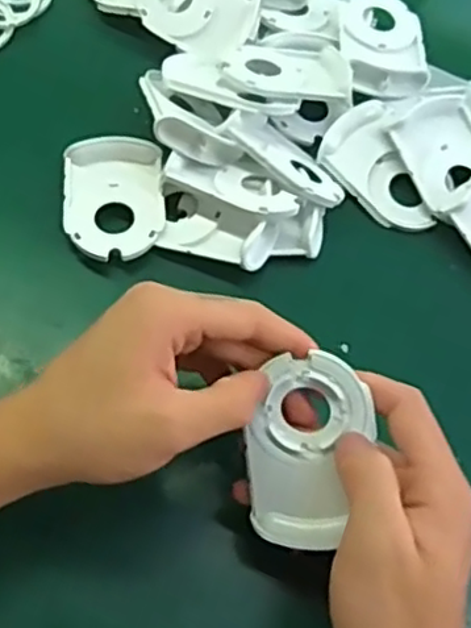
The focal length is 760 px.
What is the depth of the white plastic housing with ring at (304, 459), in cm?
34.2
